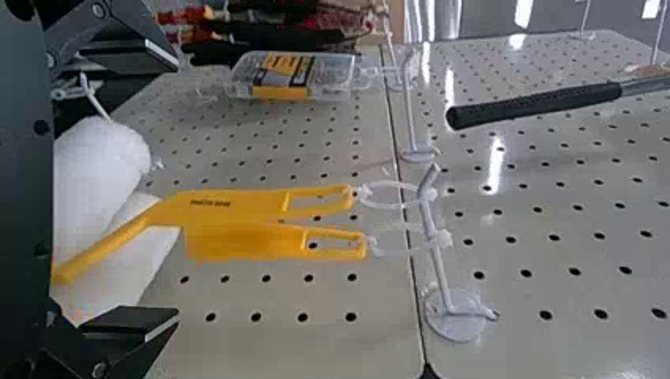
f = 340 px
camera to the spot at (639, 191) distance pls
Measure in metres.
0.260
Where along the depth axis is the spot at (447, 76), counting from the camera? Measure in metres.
0.494
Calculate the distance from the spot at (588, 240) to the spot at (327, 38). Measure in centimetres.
32.1
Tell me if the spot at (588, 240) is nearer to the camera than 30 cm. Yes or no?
yes
